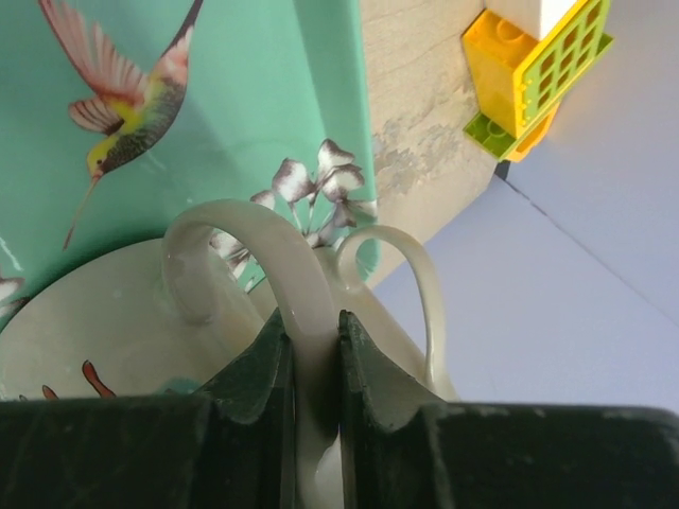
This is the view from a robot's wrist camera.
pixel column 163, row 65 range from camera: 12 cm
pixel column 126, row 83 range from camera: 11 cm
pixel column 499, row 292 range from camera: 48 cm
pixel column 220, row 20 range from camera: 12 cm
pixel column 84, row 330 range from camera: 13 cm
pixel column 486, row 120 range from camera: 31 cm
